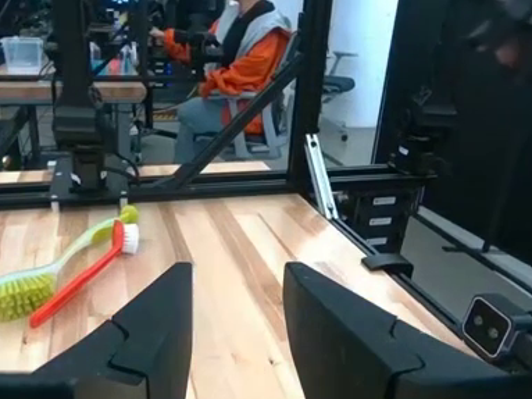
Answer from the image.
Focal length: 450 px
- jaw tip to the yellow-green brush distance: 40.7 centimetres
